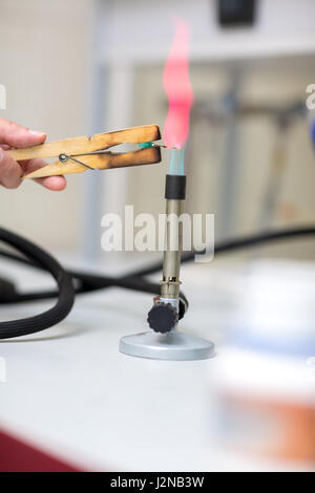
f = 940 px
**Question:** How far away does point column 58, row 183 sit from the point where this was shot in centimeters? Just the number.
**Answer:** 87.3

**Question:** Find the depth of the gas control knob. Give it in centimeters. Just the number.
**Answer:** 76.4

**Question:** Roughly how far is the metal base plate at pixel column 166, row 346 from the gas control knob at pixel column 163, row 317 in the actual scene in centimeters? Just the number.
**Answer:** 4.7

**Question:** Judging by depth only, is point column 267, row 423 nearer to the viewer than the metal base plate?
**Answer:** yes

**Question:** How far away does the wooden tongs sit from the point where this was shot in centimeters? Just the number.
**Answer:** 79.3

**Question:** Guess how far point column 152, row 339 is from the lens. Give it in centimeters. Just the number.
**Answer:** 81.8

**Question:** Distance from camera to point column 182, row 38: does it exceed 45cm?
**Answer:** yes

